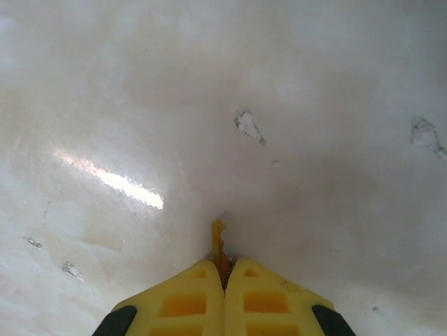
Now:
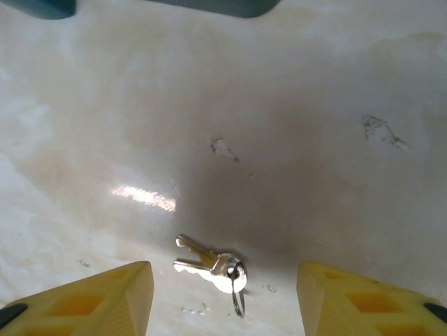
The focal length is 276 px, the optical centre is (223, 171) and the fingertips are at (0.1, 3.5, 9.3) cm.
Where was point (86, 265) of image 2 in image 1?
[37, 245]
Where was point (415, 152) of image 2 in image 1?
out of view
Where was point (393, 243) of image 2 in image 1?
[408, 260]
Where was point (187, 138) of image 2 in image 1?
[206, 102]
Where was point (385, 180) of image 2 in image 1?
[417, 192]
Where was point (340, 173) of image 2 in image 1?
[374, 176]
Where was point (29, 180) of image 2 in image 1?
out of view
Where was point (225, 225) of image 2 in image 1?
[233, 217]
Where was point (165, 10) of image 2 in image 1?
out of view
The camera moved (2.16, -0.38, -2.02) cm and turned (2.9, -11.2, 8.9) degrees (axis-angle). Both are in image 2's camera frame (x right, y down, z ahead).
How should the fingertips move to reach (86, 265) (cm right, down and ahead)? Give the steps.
Match in image 1: (37, 245)
Lens distortion: small
Corrected for the turn = (37, 245) rotated by (-2.9, 11.2, -8.9) degrees = (118, 274)
Disparity in x = 118 - 86 = 32 px
Pixels from centre = 118 - 223 = -105 px
Depth = (focal length * move right - pixels from centre * move ahead) / disparity = (276 * 2.16 - (-105) * (-2.02)) / 32 = (596.16 - 212.1) / 32 = 384.06 / 32 = 12.0 cm
Right of the camera = (x - centre x) * depth / focal length = (86 - 223) * 12.0 / 276 = -6.0 cm
Down from the camera = (y - centre y) * depth / focal length = (265 - 171) * 12.0 / 276 = 4.1 cm
From the fingertips = (right, down, depth) - fingertips = (-6.0, 4.1, 12.0) - (0.1, 3.5, 9.3) = (-6.1, 0.6, 2.7) cm
Between the fingers? no
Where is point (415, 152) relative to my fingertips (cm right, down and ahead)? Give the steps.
Match in image 1: out of view, so can't triangulate
Estimated depth: about 8.7 cm
Right of the camera = (x - centre x) * depth / focal length = (415 - 223) * 8.7 / 276 = 6.1 cm
Down from the camera = (y - centre y) * depth / focal length = (152 - 171) * 8.7 / 276 = -0.6 cm
From the fingertips = (right, down, depth) - fingertips = (6.1, -0.6, 8.7) - (0.1, 3.5, 9.3) = (6.0, -4.1, -0.6) cm
Between the fingers? no
